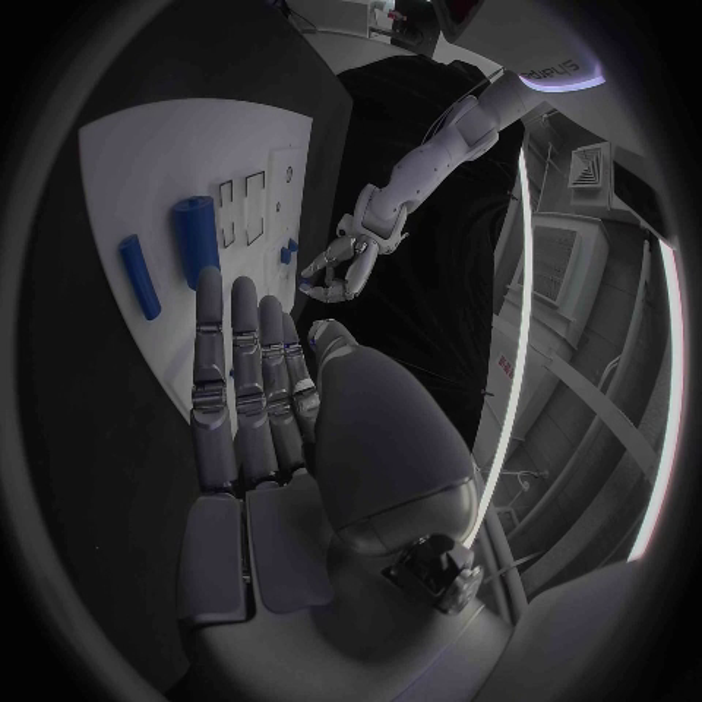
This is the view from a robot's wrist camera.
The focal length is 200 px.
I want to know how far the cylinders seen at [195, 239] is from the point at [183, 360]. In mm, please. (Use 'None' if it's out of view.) Approximately 98 mm.
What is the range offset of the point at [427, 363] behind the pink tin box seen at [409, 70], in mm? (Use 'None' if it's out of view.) None
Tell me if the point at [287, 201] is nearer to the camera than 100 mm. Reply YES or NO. NO.
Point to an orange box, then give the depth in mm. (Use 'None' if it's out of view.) None
